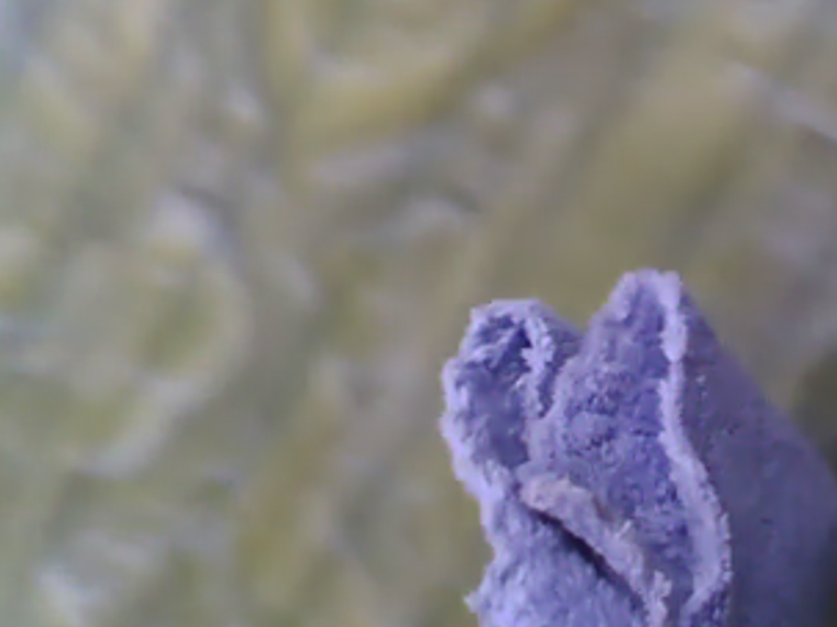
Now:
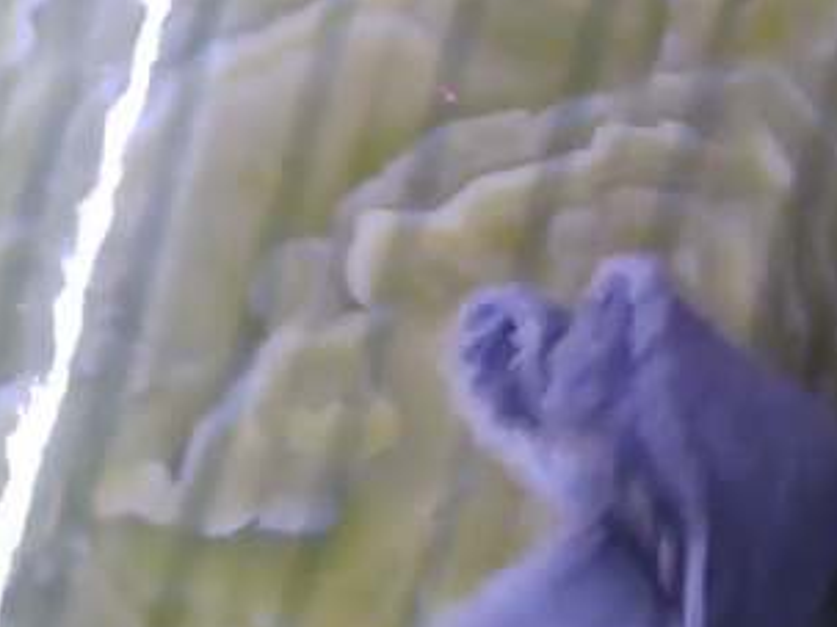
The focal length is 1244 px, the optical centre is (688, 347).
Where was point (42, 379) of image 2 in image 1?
out of view
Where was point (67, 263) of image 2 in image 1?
out of view
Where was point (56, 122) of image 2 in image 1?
out of view
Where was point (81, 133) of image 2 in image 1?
out of view
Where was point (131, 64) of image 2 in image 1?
out of view
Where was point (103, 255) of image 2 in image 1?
out of view
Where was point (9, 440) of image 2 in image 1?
out of view
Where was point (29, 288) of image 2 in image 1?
out of view
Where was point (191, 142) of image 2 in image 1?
out of view
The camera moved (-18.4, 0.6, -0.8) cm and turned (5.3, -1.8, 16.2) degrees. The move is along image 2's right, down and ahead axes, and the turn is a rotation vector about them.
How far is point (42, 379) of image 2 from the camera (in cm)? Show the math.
Match in image 1: out of view, so can't triangulate
Depth ~ 41.7 cm
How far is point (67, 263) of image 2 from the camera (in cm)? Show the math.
Match in image 1: out of view, so can't triangulate
Depth ~ 41.3 cm
